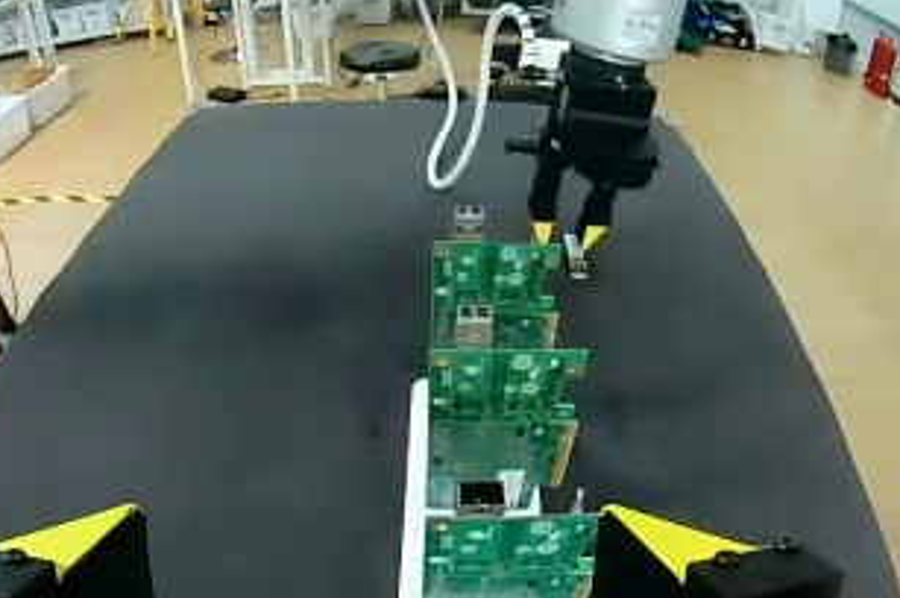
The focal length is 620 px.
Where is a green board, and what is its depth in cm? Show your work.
Position in the image: (470, 379)
Endpoints: (429, 385), (561, 385)
Apparent size = 561 - 429 = 132 px
Real size ~ 5.6 cm
Depth = focal length * real size / apparent size = 620 * 5.6 / 132 = 26.3 cm
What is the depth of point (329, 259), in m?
0.545
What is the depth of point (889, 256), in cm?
172.3
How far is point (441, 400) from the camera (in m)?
0.263
